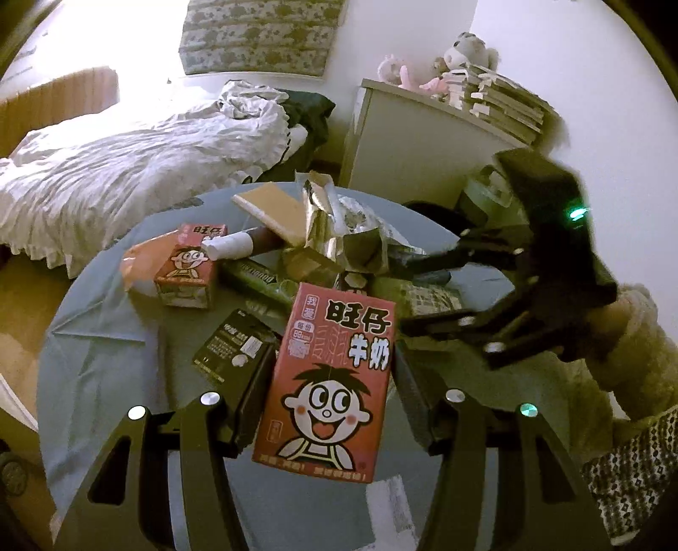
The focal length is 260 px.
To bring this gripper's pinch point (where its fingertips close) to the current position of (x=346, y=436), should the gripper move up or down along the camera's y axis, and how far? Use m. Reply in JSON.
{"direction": "down", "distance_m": 0.024}

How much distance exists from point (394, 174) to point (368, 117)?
20.0 centimetres

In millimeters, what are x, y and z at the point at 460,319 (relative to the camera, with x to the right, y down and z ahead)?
(80, 23, 151)

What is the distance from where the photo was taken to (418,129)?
0.638 m

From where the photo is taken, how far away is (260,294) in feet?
0.704

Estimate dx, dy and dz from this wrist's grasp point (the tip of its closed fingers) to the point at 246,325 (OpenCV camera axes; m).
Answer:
(-0.069, -0.001, 0.069)

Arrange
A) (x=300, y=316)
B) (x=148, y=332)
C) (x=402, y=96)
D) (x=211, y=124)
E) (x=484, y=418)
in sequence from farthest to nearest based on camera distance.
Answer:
(x=211, y=124) → (x=402, y=96) → (x=148, y=332) → (x=300, y=316) → (x=484, y=418)

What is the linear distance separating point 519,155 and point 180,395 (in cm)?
27.0

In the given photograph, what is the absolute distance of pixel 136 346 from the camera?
0.509 feet

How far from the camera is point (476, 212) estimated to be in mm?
618

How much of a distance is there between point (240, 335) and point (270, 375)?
0.331 ft

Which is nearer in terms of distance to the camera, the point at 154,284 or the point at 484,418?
the point at 484,418

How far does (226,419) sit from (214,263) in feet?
0.534

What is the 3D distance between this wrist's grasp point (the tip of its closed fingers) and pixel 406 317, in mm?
79

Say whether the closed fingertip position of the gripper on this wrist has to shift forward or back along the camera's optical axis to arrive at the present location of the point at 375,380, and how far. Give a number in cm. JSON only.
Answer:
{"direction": "back", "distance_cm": 2.8}

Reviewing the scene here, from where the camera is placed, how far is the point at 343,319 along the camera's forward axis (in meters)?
0.118

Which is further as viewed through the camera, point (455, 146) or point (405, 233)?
point (455, 146)

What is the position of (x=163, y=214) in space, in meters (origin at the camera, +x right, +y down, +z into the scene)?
(-0.211, -0.085, 0.266)

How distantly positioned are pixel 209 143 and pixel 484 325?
792 mm

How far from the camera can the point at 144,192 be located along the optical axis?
398 mm

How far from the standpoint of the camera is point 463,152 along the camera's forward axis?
658mm

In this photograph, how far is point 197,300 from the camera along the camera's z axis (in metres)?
0.195

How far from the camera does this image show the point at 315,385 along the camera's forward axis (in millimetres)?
99

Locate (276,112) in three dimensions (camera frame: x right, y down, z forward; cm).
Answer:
(-26.8, -79.8, 101.2)

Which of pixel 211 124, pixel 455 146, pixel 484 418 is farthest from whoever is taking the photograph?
pixel 211 124

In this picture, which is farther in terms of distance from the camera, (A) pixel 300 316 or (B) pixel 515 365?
(B) pixel 515 365

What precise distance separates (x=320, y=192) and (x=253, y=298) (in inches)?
4.31
